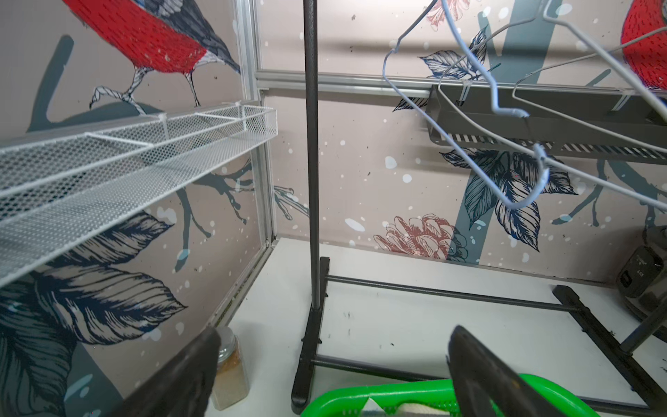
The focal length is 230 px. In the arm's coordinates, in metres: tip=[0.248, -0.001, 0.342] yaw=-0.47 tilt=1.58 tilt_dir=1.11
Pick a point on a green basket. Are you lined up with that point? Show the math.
Green basket: pixel (344, 401)
Where the gripper would land if lowered straight down: below the image
Gap right in the image ≈ 0.027 m
Gap up in the image ≈ 0.092 m
Image right, in the arm's axes = (cos(yaw), sin(yaw)) = (cos(-0.47), sin(-0.47)) = (0.892, -0.453)
Image up, in the arm's axes = (-sin(yaw), cos(yaw)) = (0.453, 0.892)
Move = gap right × image right + gap up × image up = 0.027 × (0.892, -0.453) + 0.092 × (0.453, 0.892) = (0.066, 0.070) m
New position = tip + move = (0.248, -0.001) + (0.066, 0.070) = (0.314, 0.069) m
Length of the move = √(0.066² + 0.070²) = 0.096 m
Lined up (within 0.02 m)? 0.096 ≥ 0.02, so no
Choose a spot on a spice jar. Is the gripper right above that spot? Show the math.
Spice jar: pixel (230, 387)
Where the gripper would land if lowered straight down: below the image
Gap right in the image ≈ -0.131 m
Gap up in the image ≈ 0.128 m
Image right, in the arm's axes = (cos(yaw), sin(yaw)) = (cos(-0.47), sin(-0.47)) = (0.892, -0.453)
Image up, in the arm's axes = (-sin(yaw), cos(yaw)) = (0.453, 0.892)
Move = gap right × image right + gap up × image up = -0.131 × (0.892, -0.453) + 0.128 × (0.453, 0.892) = (-0.059, 0.174) m
New position = tip + move = (0.248, -0.001) + (-0.059, 0.174) = (0.189, 0.173) m
Length of the move = √((-0.059)² + 0.174²) = 0.184 m
Lined up (within 0.02 m)? 0.184 ≥ 0.02, so no
